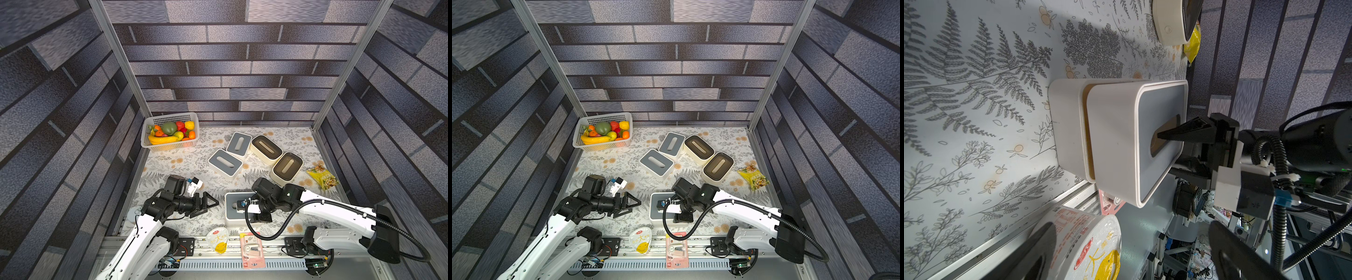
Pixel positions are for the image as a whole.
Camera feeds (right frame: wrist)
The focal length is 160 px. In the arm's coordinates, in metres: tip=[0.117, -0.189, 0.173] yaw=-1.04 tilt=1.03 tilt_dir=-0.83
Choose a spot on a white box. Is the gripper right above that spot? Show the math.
White box: at (1069, 126)
Spot straight below the gripper: (1009, 166)
Gap right in the image ≈ 0.052 m
Gap up in the image ≈ 0.037 m
Image right, in the arm's axes = (cos(yaw), sin(yaw)) = (cos(-1.04), sin(-1.04)) = (0.506, -0.862)
Image up, in the arm's axes = (-sin(yaw), cos(yaw)) = (0.862, 0.506)
Move = gap right * image right + gap up * image up = 0.052 * (0.506, -0.862) + 0.037 * (0.862, 0.506) = (0.058, -0.026) m
Target = tip + move = (0.117, -0.189) + (0.058, -0.026) = (0.175, -0.215) m
Distance to move = sqrt(0.058^2 + (-0.026)^2) = 0.064 m
Lined up (within 0.02 m)? 0.064 >= 0.02, so no
